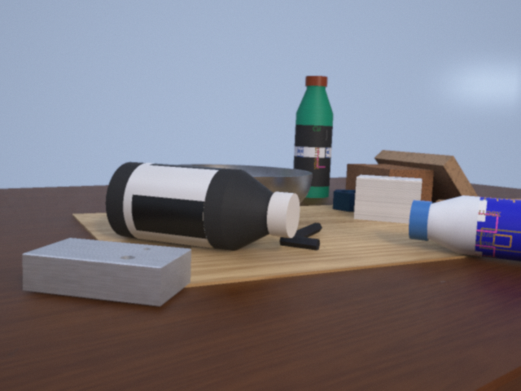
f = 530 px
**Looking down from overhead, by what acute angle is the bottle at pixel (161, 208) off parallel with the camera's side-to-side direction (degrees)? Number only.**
21

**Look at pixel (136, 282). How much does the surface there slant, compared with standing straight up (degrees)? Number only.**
0

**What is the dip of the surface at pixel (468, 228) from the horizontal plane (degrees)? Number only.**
88

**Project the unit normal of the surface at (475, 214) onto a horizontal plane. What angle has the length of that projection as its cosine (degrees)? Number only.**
30

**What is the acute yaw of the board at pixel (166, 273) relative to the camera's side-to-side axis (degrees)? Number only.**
12

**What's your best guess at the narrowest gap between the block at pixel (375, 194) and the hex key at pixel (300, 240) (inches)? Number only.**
3.5

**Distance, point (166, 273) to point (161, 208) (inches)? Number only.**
4.3

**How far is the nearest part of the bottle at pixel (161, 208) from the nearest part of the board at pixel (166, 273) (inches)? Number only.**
2.3

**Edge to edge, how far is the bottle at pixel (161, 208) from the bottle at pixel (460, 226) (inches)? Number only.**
3.4

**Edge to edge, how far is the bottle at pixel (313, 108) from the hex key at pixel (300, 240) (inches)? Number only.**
9.9

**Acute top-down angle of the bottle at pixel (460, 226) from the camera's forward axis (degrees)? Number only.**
66

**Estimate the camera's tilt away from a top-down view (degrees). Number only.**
83

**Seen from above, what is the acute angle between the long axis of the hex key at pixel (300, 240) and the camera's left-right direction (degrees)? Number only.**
65

